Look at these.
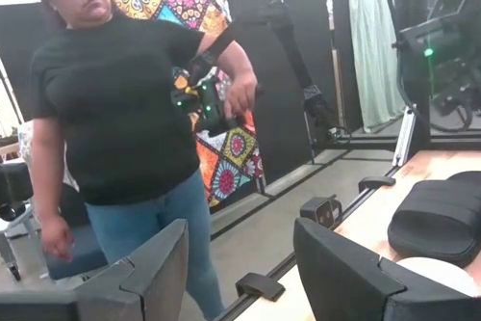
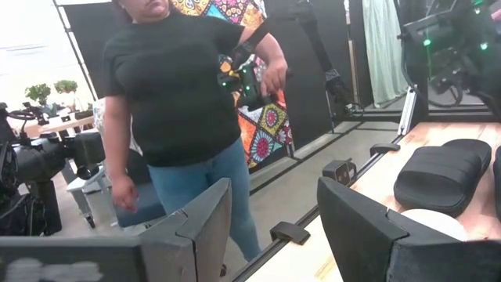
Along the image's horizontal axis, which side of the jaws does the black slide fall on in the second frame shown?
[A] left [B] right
B
